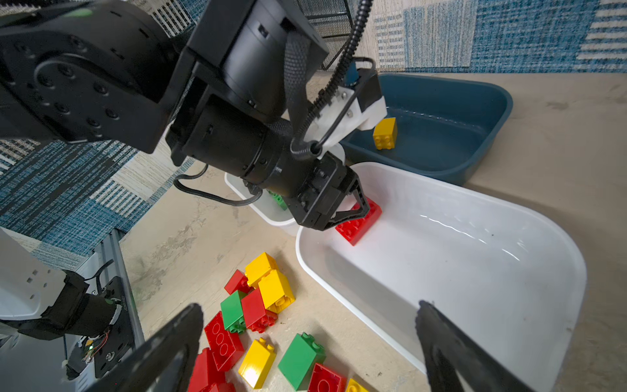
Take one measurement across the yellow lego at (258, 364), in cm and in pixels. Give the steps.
Real size: about 3.6 cm
Endpoints: (244, 357), (269, 369)
Size in the image = sqrt((269 - 244)^2 + (369 - 357)^2) = 28 px
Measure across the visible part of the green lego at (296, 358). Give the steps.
Real size: about 3.5 cm
Endpoints: (285, 351), (313, 368)
Size in the image = sqrt((313 - 285)^2 + (368 - 351)^2) = 33 px
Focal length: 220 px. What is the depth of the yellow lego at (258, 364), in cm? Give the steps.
Distance = focal length * real size / size in the image = 220 * 3.6 / 28 = 28.3 cm
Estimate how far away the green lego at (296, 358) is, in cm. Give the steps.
Distance = focal length * real size / size in the image = 220 * 3.5 / 33 = 23.3 cm
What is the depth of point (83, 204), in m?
0.604
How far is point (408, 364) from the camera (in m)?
0.229
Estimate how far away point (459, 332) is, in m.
0.075
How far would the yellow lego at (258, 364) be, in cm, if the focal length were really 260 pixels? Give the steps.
Distance = focal length * real size / size in the image = 260 * 3.6 / 28 = 33.4 cm
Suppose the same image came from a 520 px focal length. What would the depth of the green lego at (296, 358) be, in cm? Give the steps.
Distance = focal length * real size / size in the image = 520 * 3.5 / 33 = 55.2 cm
